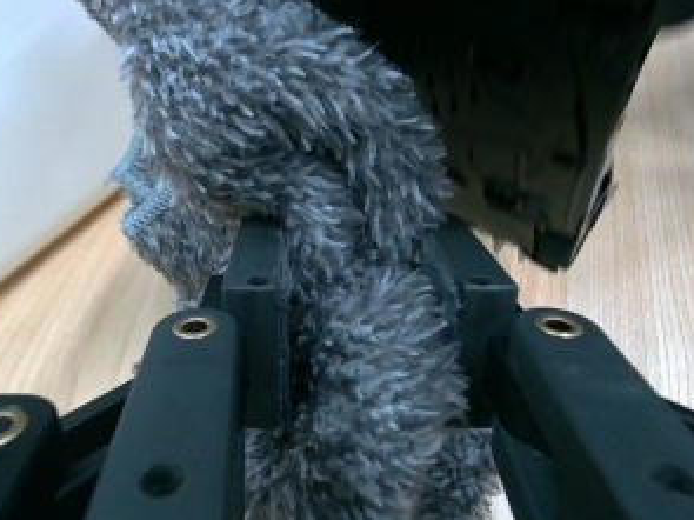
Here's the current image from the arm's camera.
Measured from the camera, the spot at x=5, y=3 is 176 mm away.
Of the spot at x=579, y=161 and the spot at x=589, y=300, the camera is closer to the spot at x=579, y=161.
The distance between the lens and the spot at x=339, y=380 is 85 mm.
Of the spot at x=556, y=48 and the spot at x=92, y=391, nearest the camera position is the spot at x=556, y=48.
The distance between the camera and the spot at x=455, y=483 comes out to 93 mm.
